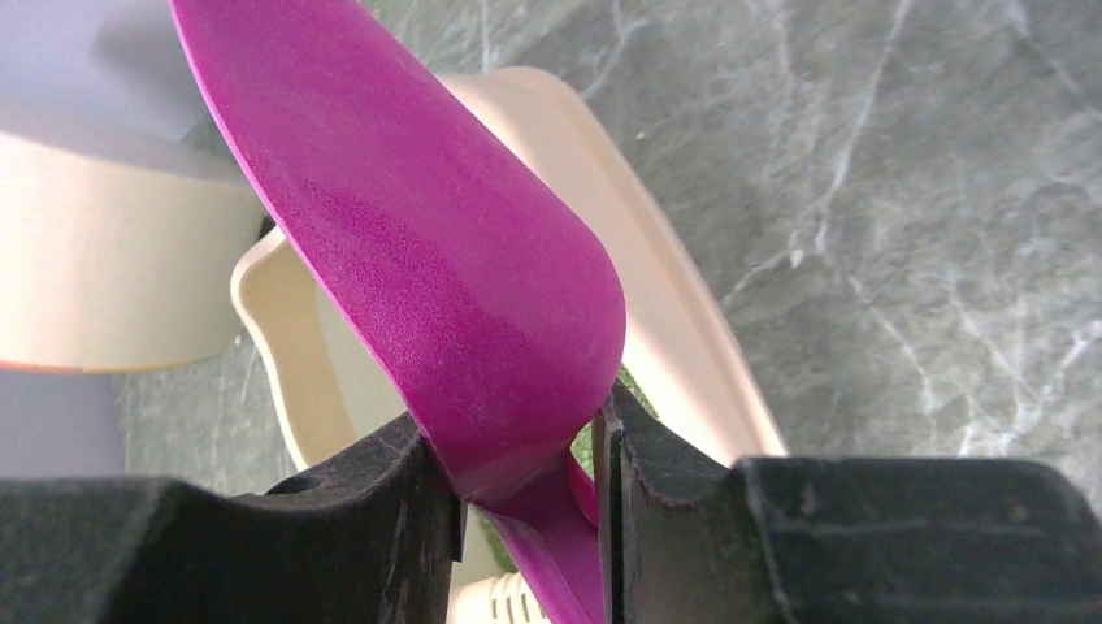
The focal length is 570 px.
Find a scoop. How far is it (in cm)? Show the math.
Position in the image: (460, 267)
Edges: (355, 331), (555, 198)
Size in pixels = sqrt((555 - 355)^2 + (331 - 198)^2) = 240 px
True size: about 4.3 cm
Distance from the camera = focal length * true size / size in pixels = 570 * 4.3 / 240 = 10.2 cm
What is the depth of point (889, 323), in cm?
31.5
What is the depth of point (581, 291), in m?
0.106
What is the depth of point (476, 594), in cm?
35.9
